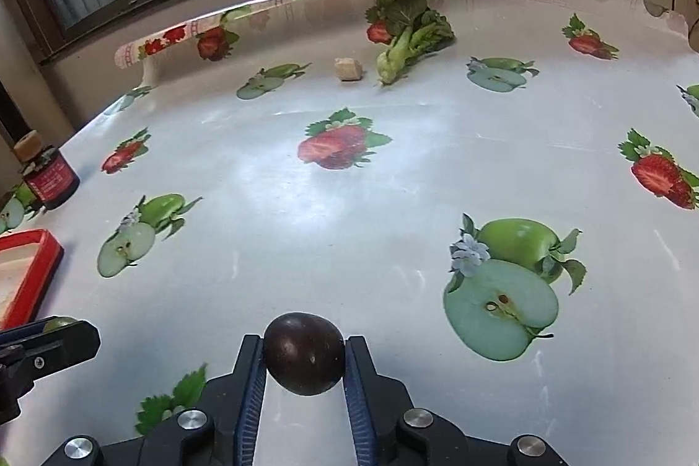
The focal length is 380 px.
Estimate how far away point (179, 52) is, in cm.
53.9
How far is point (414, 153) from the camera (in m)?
0.263
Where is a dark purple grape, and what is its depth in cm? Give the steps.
Pixel: (304, 354)
Opposite edges: (304, 313), (304, 396)
Apparent span = 396 - 313 = 83 px
Physical span ≈ 2.6 cm
Depth = focal length × physical span / apparent span = 380 × 2.6 / 83 = 11.9 cm
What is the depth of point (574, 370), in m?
0.134
